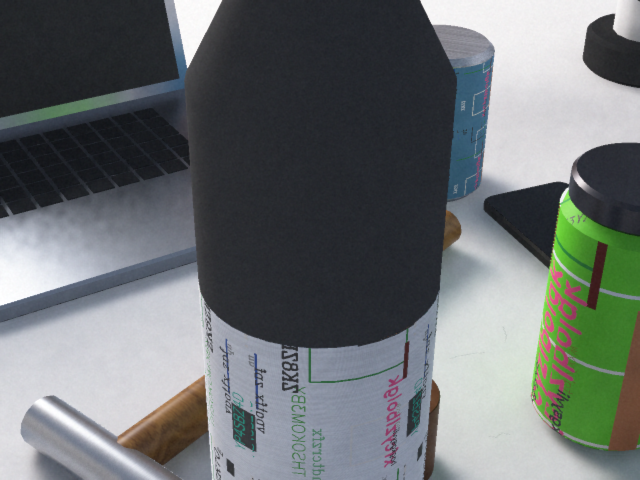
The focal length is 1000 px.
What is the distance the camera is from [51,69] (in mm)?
800

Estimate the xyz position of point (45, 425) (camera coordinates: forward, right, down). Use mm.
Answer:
(485, -133, 90)

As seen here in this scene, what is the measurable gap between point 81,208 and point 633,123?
45.7 centimetres

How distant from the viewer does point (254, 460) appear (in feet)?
1.191

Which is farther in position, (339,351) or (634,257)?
(634,257)

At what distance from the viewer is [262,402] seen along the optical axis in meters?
0.346

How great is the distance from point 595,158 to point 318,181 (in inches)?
8.62

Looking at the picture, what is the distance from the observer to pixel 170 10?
84.2 cm

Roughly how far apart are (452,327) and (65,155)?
1.092ft

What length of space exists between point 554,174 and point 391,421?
17.49 inches

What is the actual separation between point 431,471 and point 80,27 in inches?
19.42

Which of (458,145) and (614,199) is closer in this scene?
(614,199)

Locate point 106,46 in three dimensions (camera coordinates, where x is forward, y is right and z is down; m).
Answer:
(0.819, -0.175, -0.159)

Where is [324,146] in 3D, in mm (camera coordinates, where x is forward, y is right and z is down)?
(288, 1, -27)

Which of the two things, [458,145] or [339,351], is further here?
[458,145]

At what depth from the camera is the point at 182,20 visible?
1.037m

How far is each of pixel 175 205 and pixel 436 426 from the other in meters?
0.288

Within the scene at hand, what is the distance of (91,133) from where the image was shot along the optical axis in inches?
30.78

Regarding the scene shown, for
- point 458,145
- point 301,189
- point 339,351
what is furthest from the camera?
point 458,145

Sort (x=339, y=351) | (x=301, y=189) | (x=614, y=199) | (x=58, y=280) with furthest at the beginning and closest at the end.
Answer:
(x=58, y=280)
(x=614, y=199)
(x=339, y=351)
(x=301, y=189)

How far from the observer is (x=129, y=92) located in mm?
836

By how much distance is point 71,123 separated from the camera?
79.9cm

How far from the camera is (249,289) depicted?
0.323 meters
